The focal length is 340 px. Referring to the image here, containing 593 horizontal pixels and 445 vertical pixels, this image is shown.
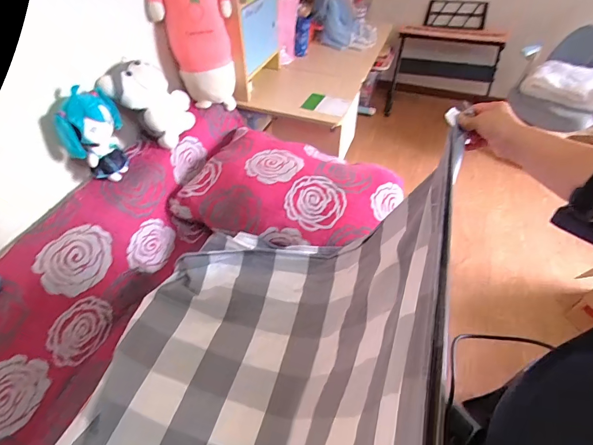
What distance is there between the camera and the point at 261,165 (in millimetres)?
1159

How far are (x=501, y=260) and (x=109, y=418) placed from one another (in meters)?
1.71

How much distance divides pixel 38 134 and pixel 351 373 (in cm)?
100.1

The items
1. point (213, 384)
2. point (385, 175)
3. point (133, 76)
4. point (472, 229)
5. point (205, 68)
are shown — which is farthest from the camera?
point (472, 229)

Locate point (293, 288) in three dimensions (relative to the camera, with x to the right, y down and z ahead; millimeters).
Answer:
(-8, 194, 1010)

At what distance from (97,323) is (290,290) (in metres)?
0.56

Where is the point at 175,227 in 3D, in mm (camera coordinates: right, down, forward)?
(-426, 18, 1212)

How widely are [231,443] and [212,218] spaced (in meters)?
0.63

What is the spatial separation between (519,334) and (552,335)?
0.351 ft

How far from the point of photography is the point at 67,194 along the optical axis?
1.00 meters

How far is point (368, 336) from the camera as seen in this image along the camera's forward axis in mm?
661

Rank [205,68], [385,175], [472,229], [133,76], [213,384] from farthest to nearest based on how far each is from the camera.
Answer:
[472,229] > [205,68] > [385,175] > [133,76] > [213,384]

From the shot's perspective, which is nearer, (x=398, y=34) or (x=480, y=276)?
(x=480, y=276)

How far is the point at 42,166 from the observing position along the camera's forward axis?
0.96 m

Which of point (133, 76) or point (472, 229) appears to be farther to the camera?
point (472, 229)

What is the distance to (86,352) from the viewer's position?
3.134ft

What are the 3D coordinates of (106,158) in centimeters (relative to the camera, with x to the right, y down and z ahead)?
(-54.7, -18.6, 99.5)

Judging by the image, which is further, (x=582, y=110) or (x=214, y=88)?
(x=582, y=110)

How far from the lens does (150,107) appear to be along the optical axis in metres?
1.10

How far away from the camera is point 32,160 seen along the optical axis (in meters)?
0.94

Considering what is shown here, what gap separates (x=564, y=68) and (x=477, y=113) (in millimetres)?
1825

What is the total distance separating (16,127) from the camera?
2.994 feet

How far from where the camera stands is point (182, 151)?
3.987ft
